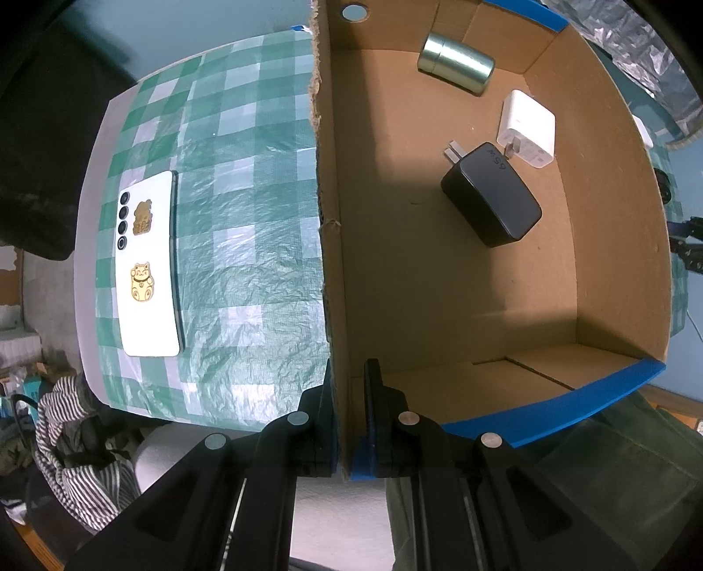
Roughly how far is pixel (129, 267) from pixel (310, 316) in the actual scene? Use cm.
17.0 centimetres
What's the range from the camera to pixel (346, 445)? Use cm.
8.5 centimetres
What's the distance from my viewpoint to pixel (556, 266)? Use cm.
18.3 centimetres
